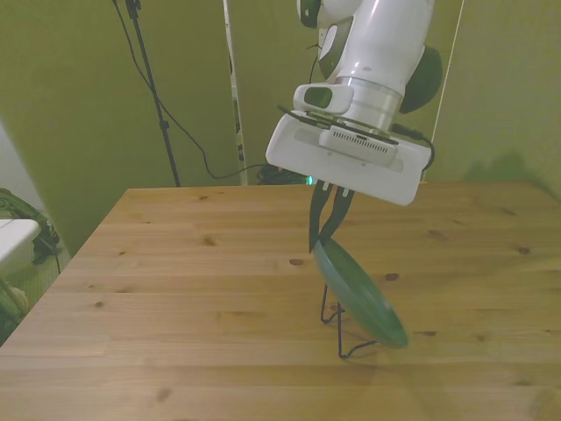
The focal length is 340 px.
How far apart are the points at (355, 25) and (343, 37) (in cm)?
3.1
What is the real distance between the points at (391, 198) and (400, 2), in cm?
22.1
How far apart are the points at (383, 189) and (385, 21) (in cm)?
19.1
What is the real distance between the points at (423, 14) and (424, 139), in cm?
14.1
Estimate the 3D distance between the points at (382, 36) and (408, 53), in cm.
3.6
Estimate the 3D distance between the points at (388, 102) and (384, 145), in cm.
5.3
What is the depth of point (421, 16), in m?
0.374
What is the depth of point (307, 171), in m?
0.435
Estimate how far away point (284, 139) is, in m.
0.427
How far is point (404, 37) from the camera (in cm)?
37.3
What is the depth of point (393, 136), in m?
0.434
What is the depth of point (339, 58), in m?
0.435
